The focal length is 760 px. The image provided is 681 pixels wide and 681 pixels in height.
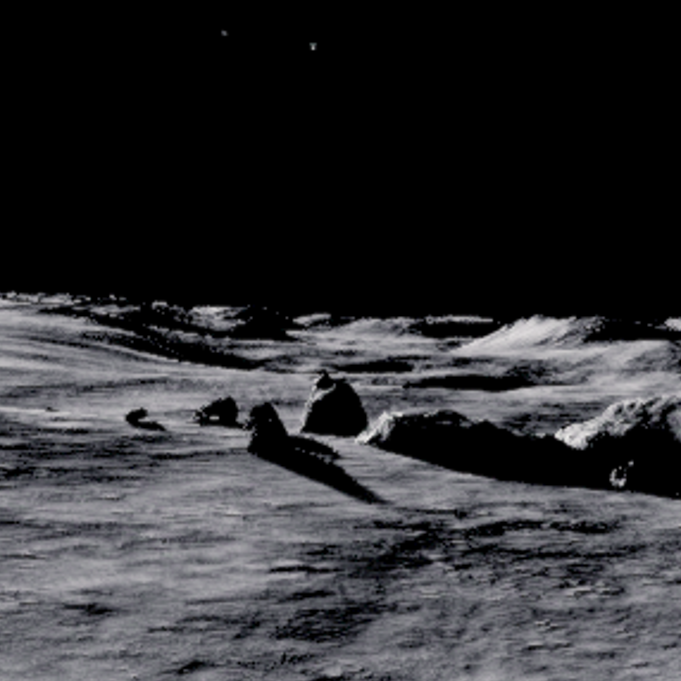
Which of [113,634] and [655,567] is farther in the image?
[655,567]

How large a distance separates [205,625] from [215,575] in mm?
2557

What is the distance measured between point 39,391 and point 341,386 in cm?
3816

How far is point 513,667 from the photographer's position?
39.8ft

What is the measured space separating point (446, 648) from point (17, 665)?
6899 mm

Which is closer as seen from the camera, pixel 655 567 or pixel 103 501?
pixel 655 567

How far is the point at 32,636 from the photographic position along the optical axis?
43.1 feet

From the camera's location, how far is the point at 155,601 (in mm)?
14837

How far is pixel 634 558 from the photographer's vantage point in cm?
1836

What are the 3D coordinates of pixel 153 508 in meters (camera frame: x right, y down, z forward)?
(-4.85, 4.68, 20.87)

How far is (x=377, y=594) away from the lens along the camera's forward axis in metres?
15.5

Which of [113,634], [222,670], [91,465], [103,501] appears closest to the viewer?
[222,670]

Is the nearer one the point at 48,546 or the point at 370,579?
the point at 370,579

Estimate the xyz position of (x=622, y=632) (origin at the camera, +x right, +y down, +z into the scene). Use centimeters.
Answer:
(556, 580, 1370)

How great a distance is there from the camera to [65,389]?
83436 mm

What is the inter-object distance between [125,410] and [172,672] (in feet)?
208

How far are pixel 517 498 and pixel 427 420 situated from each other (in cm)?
1080

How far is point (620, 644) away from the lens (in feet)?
43.1

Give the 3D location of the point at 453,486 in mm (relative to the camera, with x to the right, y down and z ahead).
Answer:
(3929, 5161, 25315)

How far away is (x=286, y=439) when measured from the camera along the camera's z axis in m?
28.4

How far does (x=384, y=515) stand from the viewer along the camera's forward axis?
69.8ft

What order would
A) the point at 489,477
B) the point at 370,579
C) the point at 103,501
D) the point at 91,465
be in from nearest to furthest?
the point at 370,579
the point at 103,501
the point at 91,465
the point at 489,477

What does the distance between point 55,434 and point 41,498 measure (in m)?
8.19
